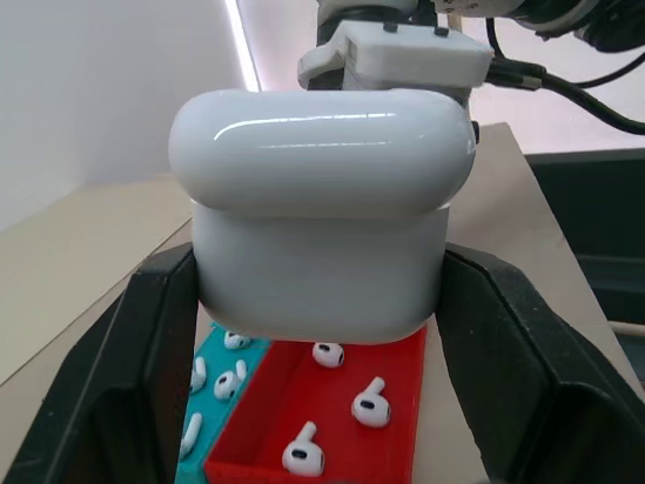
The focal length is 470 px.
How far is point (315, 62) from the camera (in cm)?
21.1
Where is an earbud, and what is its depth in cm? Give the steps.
Pixel: (301, 456)
Edge pixels: (286, 449), (320, 449)
Apparent span = 320 - 286 = 34 px
Physical span ≈ 1.5 cm
Distance = focal length · physical span / apparent span = 470 · 1.5 / 34 = 20.7 cm
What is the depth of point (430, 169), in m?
0.072
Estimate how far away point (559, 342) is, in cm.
6.3
